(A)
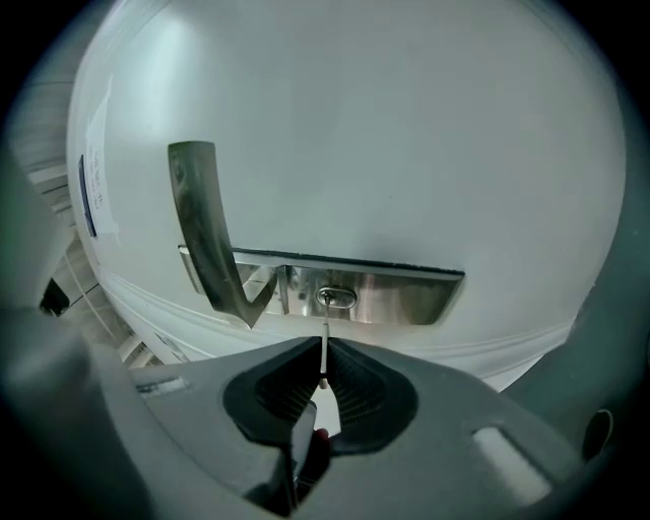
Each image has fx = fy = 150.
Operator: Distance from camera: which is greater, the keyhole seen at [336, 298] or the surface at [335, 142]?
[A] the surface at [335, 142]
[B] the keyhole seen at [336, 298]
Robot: [B]
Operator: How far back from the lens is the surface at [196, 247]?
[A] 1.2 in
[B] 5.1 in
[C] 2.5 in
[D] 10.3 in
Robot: [C]
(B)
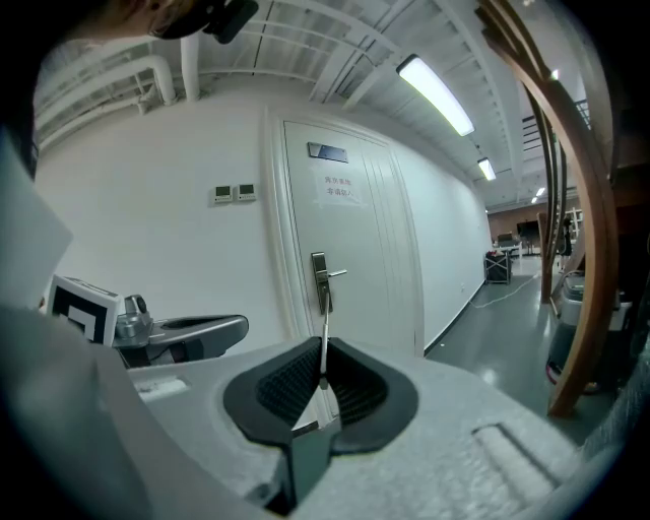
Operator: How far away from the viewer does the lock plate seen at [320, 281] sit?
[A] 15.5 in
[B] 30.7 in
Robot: [B]
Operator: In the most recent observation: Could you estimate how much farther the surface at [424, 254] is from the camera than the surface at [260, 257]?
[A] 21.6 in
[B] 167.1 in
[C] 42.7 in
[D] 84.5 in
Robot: [A]
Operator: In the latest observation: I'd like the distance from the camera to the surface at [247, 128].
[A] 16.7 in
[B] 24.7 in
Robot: [B]
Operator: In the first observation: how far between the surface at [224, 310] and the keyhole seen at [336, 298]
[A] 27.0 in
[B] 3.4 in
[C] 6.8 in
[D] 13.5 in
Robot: [B]
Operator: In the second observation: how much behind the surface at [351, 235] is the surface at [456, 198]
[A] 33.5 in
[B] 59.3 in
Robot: [A]
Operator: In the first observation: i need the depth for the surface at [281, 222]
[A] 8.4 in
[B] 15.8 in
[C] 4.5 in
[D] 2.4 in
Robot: [C]
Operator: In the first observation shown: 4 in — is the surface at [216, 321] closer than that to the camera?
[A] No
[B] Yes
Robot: [A]
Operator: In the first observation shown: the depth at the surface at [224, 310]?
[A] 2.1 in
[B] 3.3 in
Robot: [B]
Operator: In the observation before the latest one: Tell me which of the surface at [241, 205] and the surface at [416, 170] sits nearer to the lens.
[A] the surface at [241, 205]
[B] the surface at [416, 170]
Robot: [B]
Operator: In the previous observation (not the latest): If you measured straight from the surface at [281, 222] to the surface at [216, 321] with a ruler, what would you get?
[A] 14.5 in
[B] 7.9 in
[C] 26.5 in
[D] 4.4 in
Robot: [B]
